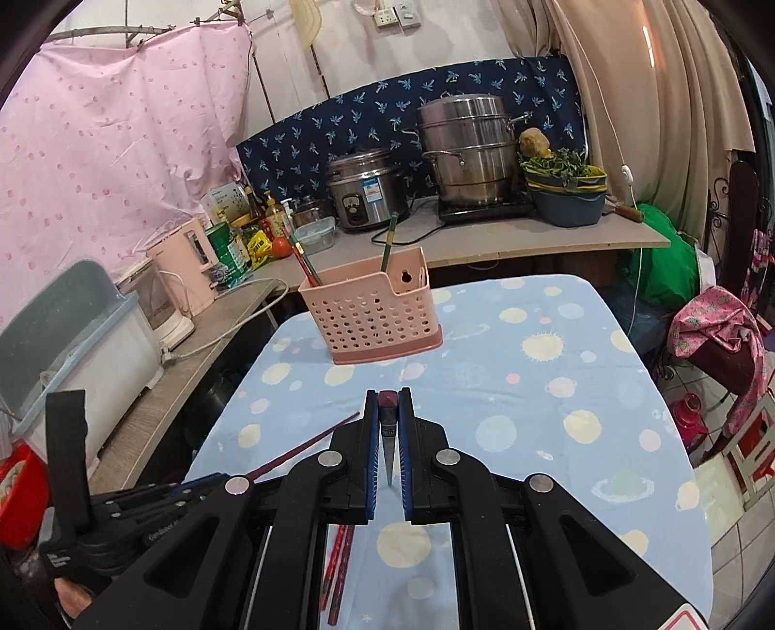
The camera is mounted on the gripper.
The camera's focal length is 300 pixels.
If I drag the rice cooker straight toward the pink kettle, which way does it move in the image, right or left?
left
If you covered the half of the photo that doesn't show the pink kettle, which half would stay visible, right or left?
left
